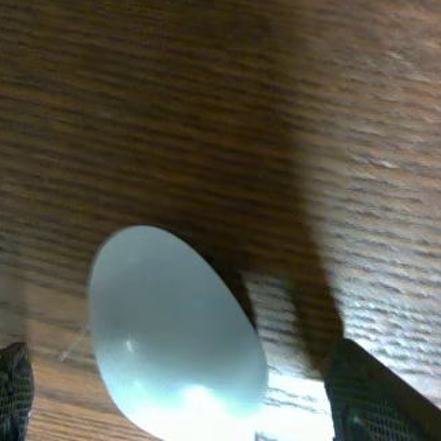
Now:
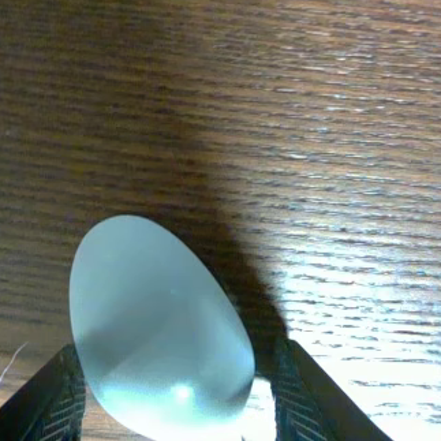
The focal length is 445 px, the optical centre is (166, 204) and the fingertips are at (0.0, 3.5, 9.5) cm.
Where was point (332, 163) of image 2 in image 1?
[424, 175]
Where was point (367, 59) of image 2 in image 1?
out of view
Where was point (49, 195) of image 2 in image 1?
[139, 180]
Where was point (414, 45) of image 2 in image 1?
out of view
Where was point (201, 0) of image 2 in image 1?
[315, 2]
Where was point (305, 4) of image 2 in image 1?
[419, 14]
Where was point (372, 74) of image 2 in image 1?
out of view
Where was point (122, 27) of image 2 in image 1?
[232, 22]
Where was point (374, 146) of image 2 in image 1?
out of view
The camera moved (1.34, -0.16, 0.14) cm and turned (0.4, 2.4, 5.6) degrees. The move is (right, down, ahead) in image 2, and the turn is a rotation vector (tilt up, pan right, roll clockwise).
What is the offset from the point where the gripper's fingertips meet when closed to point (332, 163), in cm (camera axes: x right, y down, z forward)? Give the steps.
In image 1: (424, 175)
Lens distortion: small
With the camera's turn undone = (424, 175) rotated by (-0.4, -2.4, -5.6) degrees = (396, 155)
Parallax in x = 396 − 332 = 64 px
Pixels from centre = 396 − 166 = 230 px
Depth = (focal length × move right − pixels from centre × move ahead) ÷ parallax = (445 × 1.34 − 230 × 0.14) ÷ 64 = (596.3 − 32.2) ÷ 64 = 564.1 ÷ 64 = 8.8 cm
Right of the camera = (x − centre x) × depth ÷ focal length = (332 − 166) × 8.8 ÷ 445 = 3.3 cm
Down from the camera = (y − centre y) × depth ÷ focal length = (163 − 204) × 8.8 ÷ 445 = -0.8 cm
From the fingertips = (right, down, depth) − fingertips = (3.3, -0.8, 8.8) − (0.0, 3.5, 9.5) = (3.3, -4.3, -0.7) cm
Between the fingers? no
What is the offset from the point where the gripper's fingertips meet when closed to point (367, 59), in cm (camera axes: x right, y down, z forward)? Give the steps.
In image 1: out of view, so can't triangulate
Depth by eye ≈ 8.1 cm
Right of the camera = (x − centre x) × depth ÷ focal length = (367 − 166) × 8.1 ÷ 445 = 3.7 cm
Down from the camera = (y − centre y) × depth ÷ focal length = (59 − 204) × 8.1 ÷ 445 = -2.6 cm
From the fingertips = (right, down, depth) − fingertips = (3.7, -2.6, 8.1) − (0.0, 3.5, 9.5) = (3.7, -6.1, -1.4) cm
Between the fingers? no
